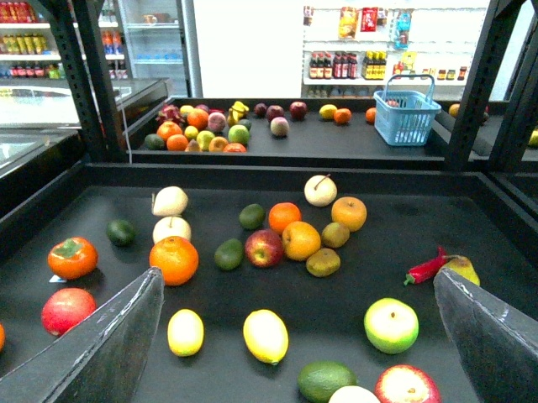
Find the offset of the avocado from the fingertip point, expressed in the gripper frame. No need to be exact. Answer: Right by 7 centimetres, down by 37 centimetres and forward by 20 centimetres.
